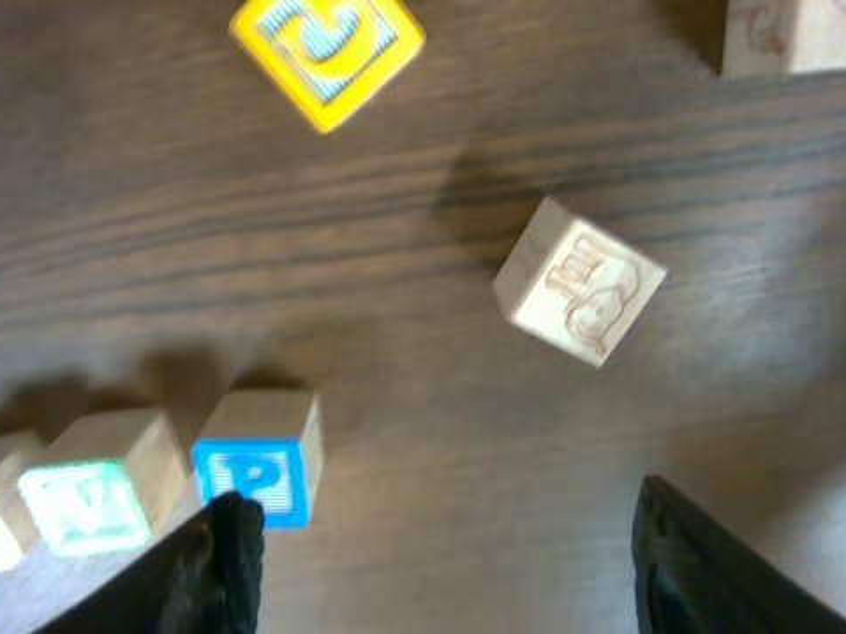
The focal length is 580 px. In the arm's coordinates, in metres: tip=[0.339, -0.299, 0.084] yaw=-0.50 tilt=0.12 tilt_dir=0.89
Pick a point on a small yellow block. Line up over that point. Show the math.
Small yellow block: pixel (330, 46)
Going straight down, the gripper lands at: (419, 331)
Gap right in the picture ≈ -0.019 m
Gap up in the picture ≈ 0.077 m
Picture right, in the arm's axes = (cos(yaw), sin(yaw)) = (cos(-0.50), sin(-0.50)) = (0.878, -0.479)
Picture up, in the arm's axes = (-sin(yaw), cos(yaw)) = (0.479, 0.878)
Move = gap right × picture right + gap up × picture up = -0.019 × (0.878, -0.479) + 0.077 × (0.479, 0.878) = (0.020, 0.077) m
Goal = tip + move = (0.339, -0.299) + (0.020, 0.077) = (0.359, -0.222) m
Distance to move = √(0.020² + 0.077²) = 0.080 m
Lined up to begin with (within 0.02 m)? 0.080 ≥ 0.02, so no
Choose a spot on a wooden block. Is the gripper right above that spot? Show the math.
Wooden block: pixel (577, 282)
Going straight down, the gripper lands at: (419, 331)
Gap right in the picture ≈ 0.040 m
Gap up in the picture ≈ 0.023 m
Picture right, in the arm's axes = (cos(yaw), sin(yaw)) = (cos(-0.50), sin(-0.50)) = (0.878, -0.479)
Picture up, in the arm's axes = (-sin(yaw), cos(yaw)) = (0.479, 0.878)
Move = gap right × picture right + gap up × picture up = 0.040 × (0.878, -0.479) + 0.023 × (0.479, 0.878) = (0.046, 0.001) m
Goal = tip + move = (0.339, -0.299) + (0.046, 0.001) = (0.385, -0.298) m
Distance to move = √(0.046² + 0.001²) = 0.046 m
Lined up (within 0.02 m)? 0.046 ≥ 0.02, so no
